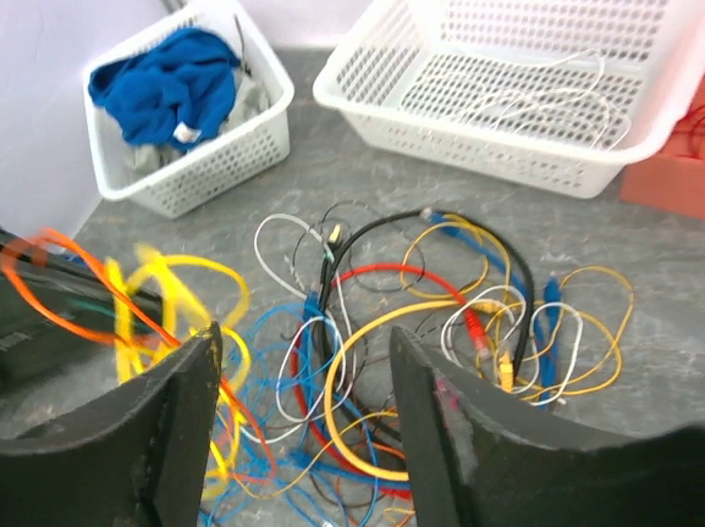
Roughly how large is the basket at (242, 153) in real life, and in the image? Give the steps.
Actual span ~ 26.6 cm
Edges: (93, 160), (277, 59)
Apparent span = sqrt((277 - 93)**2 + (160 - 59)**2) = 210 px
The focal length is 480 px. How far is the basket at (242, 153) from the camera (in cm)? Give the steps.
Depth = focal length * actual span / apparent span = 480 * 26.6 / 210 = 60.8 cm
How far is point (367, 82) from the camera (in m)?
0.594
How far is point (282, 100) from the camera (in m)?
0.547
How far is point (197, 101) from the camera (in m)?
0.602
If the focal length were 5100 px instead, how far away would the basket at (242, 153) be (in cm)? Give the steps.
Depth = focal length * actual span / apparent span = 5100 * 26.6 / 210 = 646.0 cm
